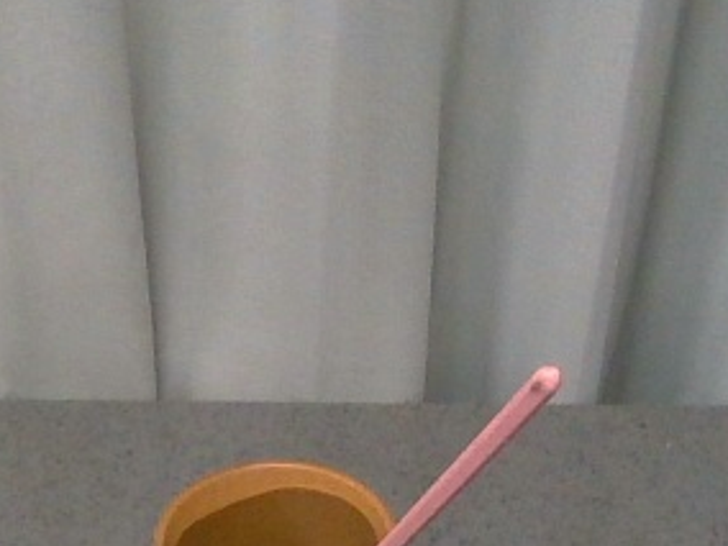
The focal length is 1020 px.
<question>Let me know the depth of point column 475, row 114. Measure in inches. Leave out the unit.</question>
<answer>23.8</answer>
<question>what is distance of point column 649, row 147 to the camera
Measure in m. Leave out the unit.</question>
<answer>0.618</answer>
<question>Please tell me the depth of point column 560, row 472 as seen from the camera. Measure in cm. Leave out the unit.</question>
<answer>58.7</answer>
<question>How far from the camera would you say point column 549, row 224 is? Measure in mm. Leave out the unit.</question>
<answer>618</answer>
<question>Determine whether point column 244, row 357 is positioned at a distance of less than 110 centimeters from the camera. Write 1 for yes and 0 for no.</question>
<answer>1</answer>
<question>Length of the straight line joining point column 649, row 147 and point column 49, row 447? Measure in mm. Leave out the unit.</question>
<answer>391</answer>
